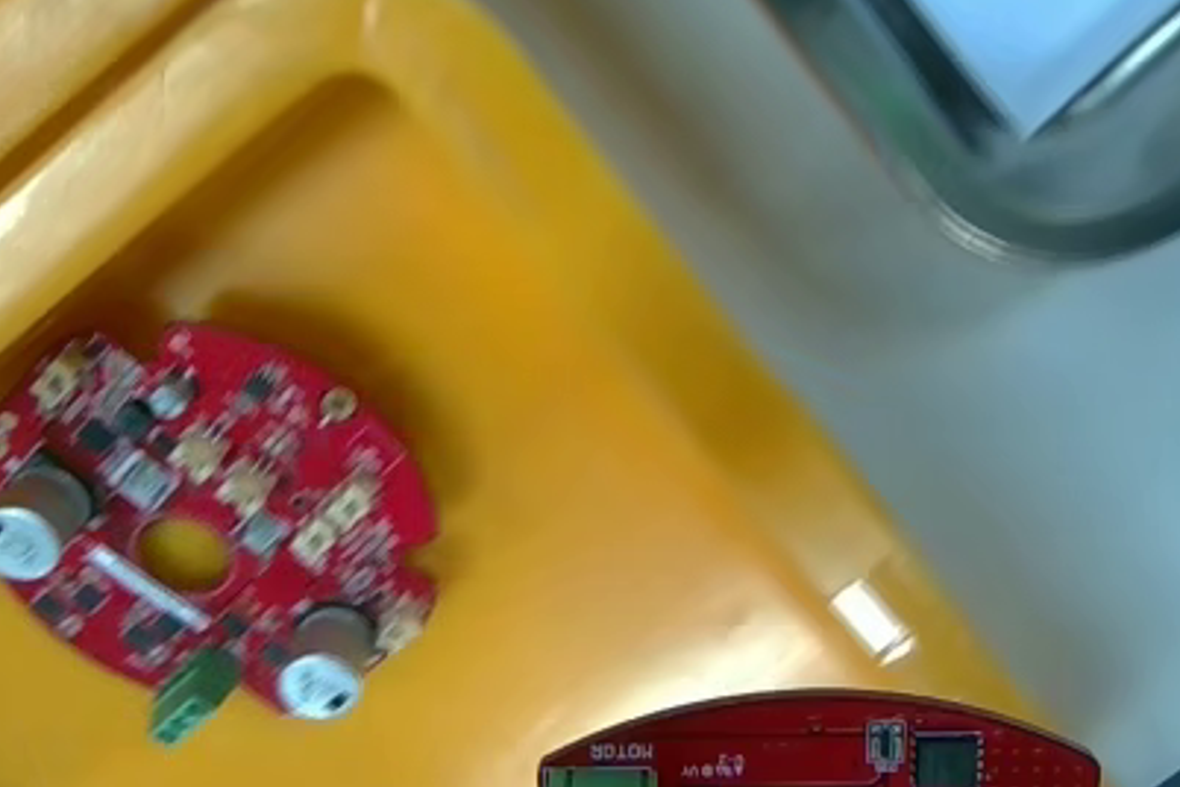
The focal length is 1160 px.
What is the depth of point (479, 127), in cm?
15.2
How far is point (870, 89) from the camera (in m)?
0.19
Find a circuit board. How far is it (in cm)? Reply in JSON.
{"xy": [297, 491], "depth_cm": 22.4}
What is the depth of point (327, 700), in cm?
22.6
